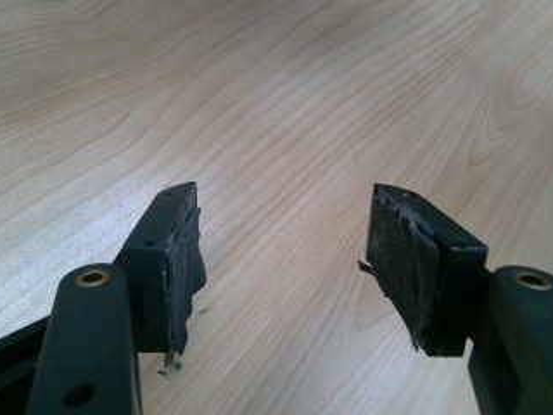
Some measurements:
Q1. Compute the depth of the spot at pixel (x=322, y=234) in camera coordinates.
A1. Approximately 16.6 cm.

Q2. Please tell me whether the spot at pixel (x=529, y=114) or the spot at pixel (x=389, y=173) is farther from the camera.
A2. The spot at pixel (x=529, y=114).

Q3. Find the difference in distance from the camera, the spot at pixel (x=368, y=30) versus the spot at pixel (x=266, y=206).
A3. Approximately 7.7 cm.

Q4. How far is the spot at pixel (x=462, y=132) from where the picture was taken?
A4. Approximately 23.2 cm.

Q5. In this photo, does the spot at pixel (x=208, y=367) lie less than 5.8 cm from the point the shot was taken from? (yes/no)
A5. No.

